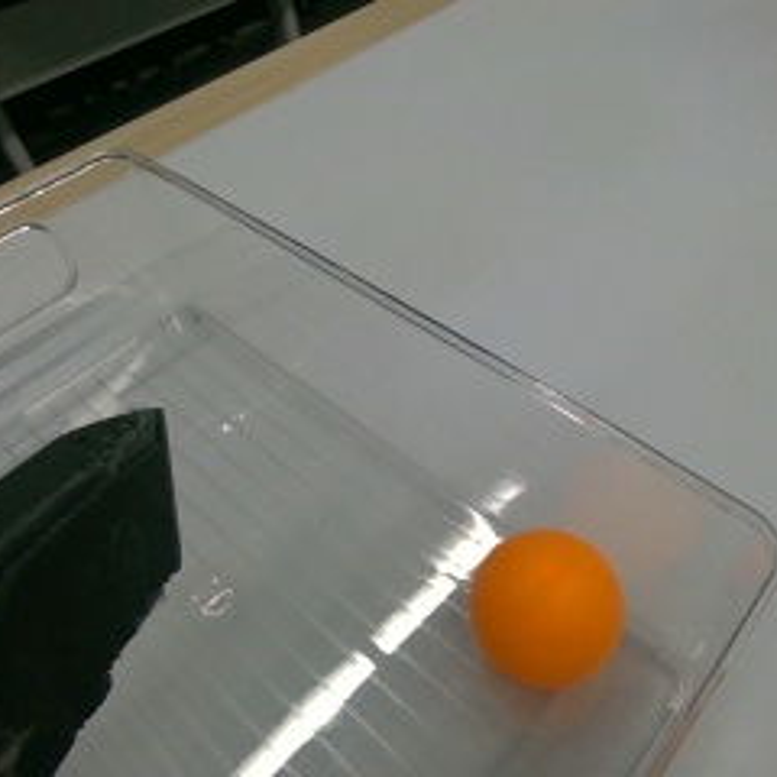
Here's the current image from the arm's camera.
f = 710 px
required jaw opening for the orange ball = 0.039 m
